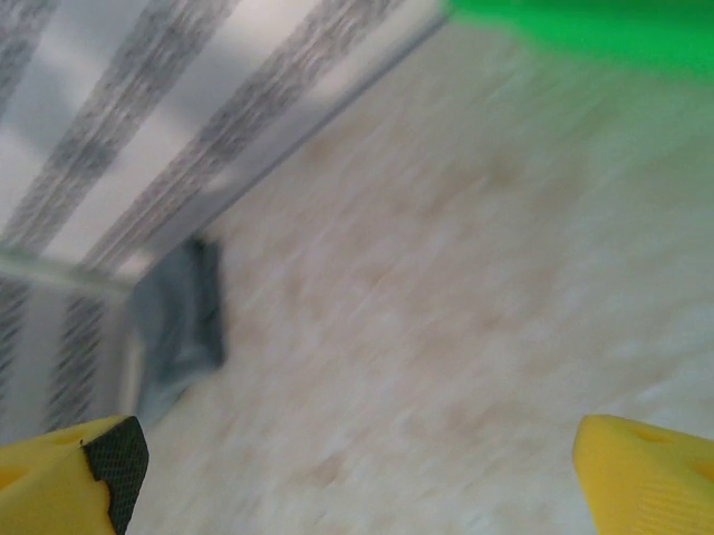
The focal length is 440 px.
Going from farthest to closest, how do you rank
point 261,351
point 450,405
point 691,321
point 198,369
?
point 198,369
point 261,351
point 450,405
point 691,321

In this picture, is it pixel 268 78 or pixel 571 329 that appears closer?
pixel 571 329

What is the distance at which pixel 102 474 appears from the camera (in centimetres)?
7.9

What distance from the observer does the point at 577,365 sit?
1.004 ft

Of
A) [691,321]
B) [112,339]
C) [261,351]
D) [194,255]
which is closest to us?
[691,321]

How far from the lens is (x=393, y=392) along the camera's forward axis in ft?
1.325

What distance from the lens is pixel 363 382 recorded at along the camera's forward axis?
1.413 ft

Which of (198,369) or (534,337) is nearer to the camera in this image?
(534,337)

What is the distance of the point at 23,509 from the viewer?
0.062 meters

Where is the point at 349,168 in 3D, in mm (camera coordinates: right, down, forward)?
(-9, -127, 537)

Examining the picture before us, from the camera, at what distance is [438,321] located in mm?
392

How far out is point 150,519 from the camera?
2.041ft

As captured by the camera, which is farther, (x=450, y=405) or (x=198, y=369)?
(x=198, y=369)

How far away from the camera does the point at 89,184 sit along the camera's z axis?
682 mm

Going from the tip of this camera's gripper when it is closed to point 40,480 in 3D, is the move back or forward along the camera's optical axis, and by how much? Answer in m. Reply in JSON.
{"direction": "back", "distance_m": 0.028}

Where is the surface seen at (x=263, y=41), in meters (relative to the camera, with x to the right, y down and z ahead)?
(-0.111, -0.274, 0.518)

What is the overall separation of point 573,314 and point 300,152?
1.428 ft

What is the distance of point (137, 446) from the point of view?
0.092 meters

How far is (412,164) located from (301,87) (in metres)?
0.215

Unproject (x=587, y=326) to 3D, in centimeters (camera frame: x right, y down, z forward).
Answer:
(16.3, 3.8, 30.9)

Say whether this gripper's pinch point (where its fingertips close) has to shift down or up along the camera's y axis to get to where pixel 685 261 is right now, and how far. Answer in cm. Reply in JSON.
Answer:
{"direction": "up", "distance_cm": 4.2}

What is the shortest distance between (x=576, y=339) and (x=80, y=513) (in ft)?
1.025

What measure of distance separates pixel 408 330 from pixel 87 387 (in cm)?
70.0

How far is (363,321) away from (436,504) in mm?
180

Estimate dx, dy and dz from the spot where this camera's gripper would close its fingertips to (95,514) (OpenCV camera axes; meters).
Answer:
(-0.047, 0.008, -0.016)

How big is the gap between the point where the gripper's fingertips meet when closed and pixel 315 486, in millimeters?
386

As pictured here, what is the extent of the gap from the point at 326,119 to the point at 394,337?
0.337 metres
